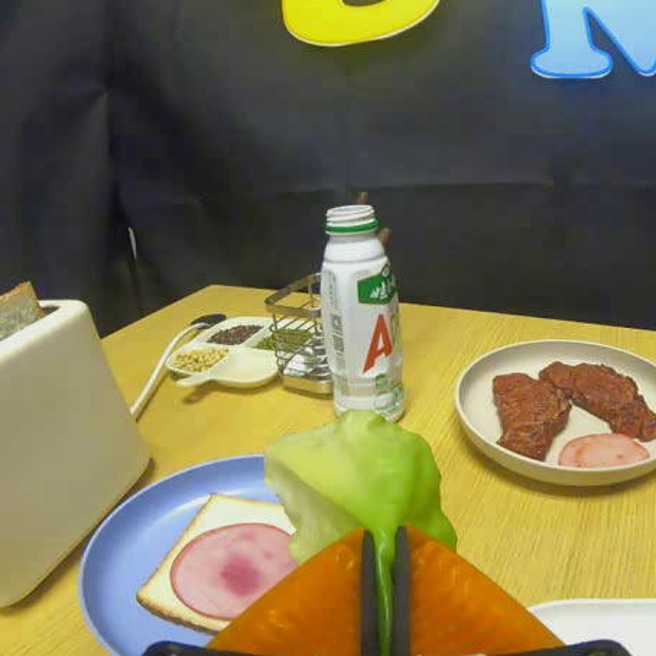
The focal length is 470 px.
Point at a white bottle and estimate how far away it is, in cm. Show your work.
Pixel: (361, 317)
Endpoints: (323, 316), (399, 310)
Size in the image = sqrt((399 - 323)**2 + (316 - 310)**2) = 76 px
Actual size ~ 5.9 cm
Depth = focal length * actual size / size in the image = 470 * 5.9 / 76 = 36.5 cm
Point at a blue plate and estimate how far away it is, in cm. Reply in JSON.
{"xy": [123, 555], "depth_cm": 22.7}
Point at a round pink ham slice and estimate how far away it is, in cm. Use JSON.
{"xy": [231, 568], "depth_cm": 22.1}
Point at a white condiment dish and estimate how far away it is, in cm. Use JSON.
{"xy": [224, 357], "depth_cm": 49.8}
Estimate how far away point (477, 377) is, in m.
0.43
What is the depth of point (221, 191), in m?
0.73
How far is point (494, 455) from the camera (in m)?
0.32
